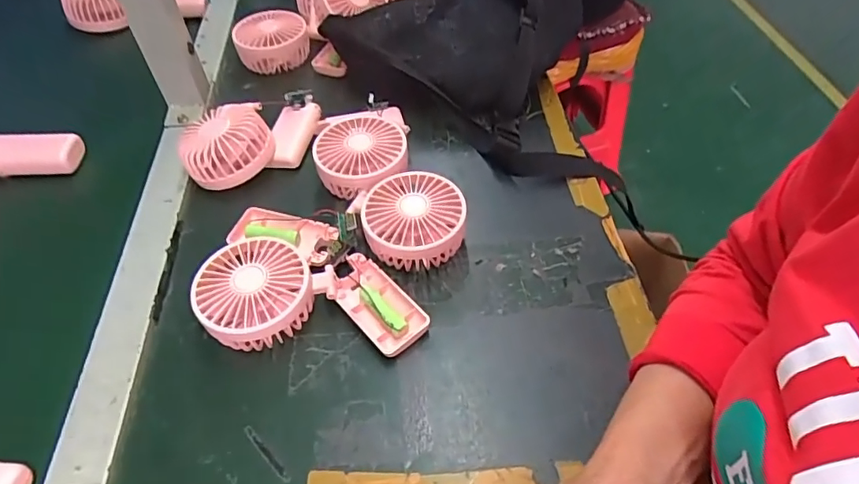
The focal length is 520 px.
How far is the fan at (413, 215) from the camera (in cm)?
45.2
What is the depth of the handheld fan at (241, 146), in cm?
52.1
